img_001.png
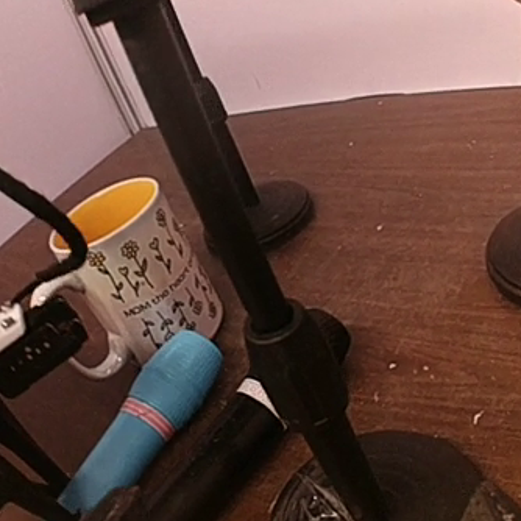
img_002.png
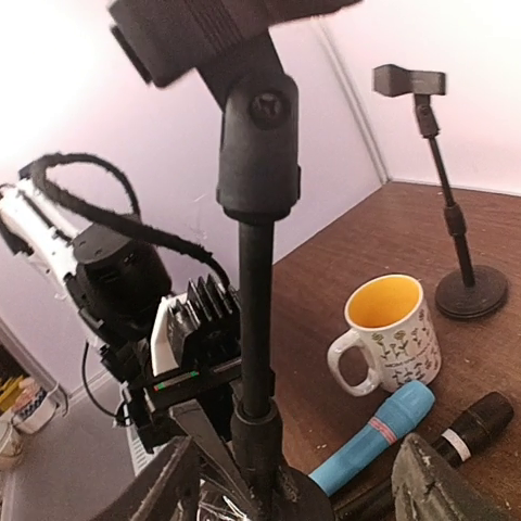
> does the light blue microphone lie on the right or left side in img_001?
left
